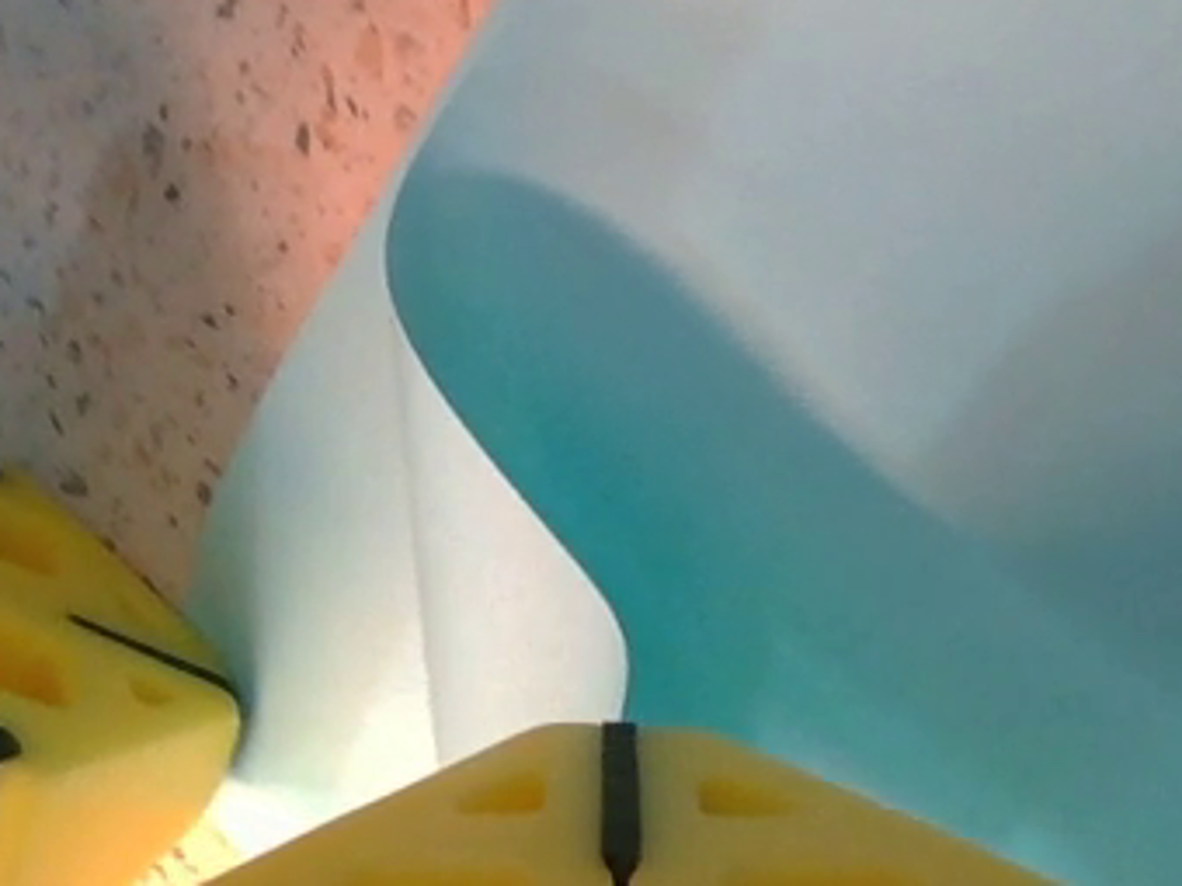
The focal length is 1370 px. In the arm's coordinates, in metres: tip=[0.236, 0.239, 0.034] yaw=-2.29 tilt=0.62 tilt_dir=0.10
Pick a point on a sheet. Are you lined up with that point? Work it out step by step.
Sheet: pixel (1121, 140)
Going straight down, the gripper lands at: (770, 683)
Offset right in the picture ≈ 0.028 m
Offset up in the picture ≈ 0.046 m
Picture right, in the arm's axes = (cos(yaw), sin(yaw)) = (cos(-2.29), sin(-2.29)) = (-0.659, -0.752)
Picture up, in the arm's axes = (-sin(yaw), cos(yaw)) = (0.752, -0.659)
Move = offset right × picture right + offset up × picture up = 0.028 × (-0.659, -0.752) + 0.046 × (0.752, -0.659) = (0.016, -0.051) m
New position = tip + move = (0.236, 0.239) + (0.016, -0.051) = (0.252, 0.188) m
Distance to move = √(0.016² + (-0.051)²) = 0.053 m
Lined up (within 0.02 m)? 0.053 ≥ 0.02, so no
